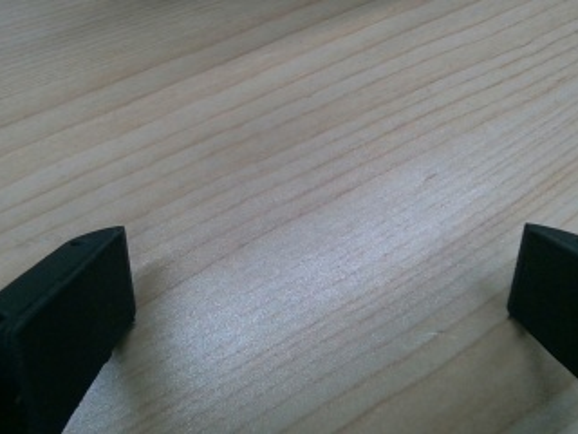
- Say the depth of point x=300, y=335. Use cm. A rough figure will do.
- About 12 cm.
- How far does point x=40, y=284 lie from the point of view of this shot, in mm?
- 66 mm or so.
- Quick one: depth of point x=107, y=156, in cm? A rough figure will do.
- The depth is 15 cm.
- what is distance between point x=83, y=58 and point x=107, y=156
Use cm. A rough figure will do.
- About 6 cm.
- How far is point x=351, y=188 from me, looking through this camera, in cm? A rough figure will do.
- About 14 cm from the camera.
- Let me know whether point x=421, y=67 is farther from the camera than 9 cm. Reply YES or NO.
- YES.
